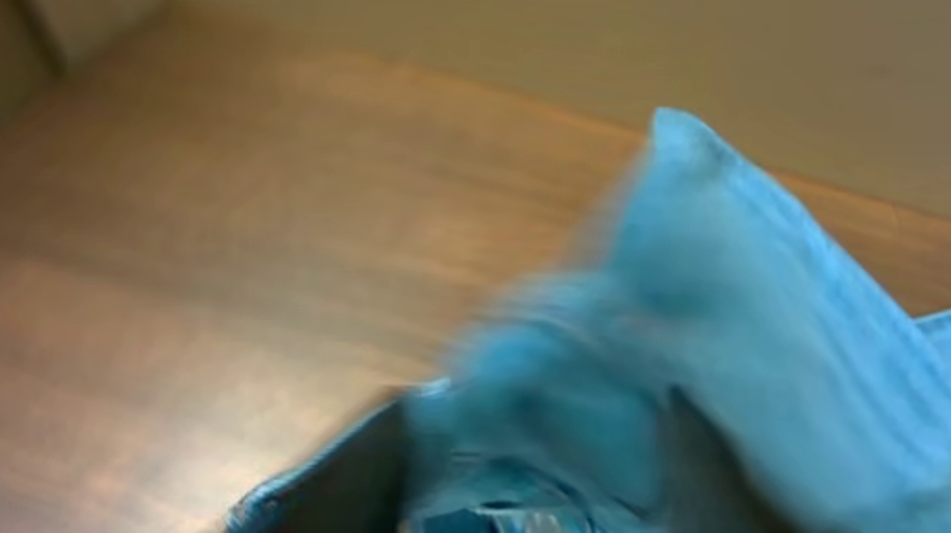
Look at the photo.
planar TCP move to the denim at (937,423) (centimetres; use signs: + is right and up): (+24, -20)
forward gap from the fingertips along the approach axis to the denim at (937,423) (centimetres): 19
